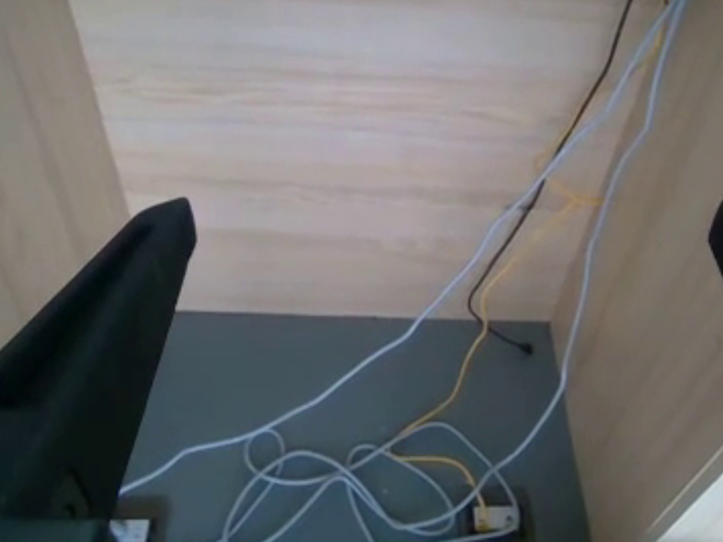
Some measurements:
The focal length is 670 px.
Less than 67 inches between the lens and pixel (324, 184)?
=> Yes
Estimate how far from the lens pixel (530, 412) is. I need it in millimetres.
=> 1182 millimetres
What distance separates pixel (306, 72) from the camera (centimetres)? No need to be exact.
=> 93 centimetres
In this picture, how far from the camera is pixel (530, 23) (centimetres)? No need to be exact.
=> 86 centimetres
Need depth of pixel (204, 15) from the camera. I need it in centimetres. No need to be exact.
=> 87 centimetres
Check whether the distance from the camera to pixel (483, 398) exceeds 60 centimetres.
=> Yes
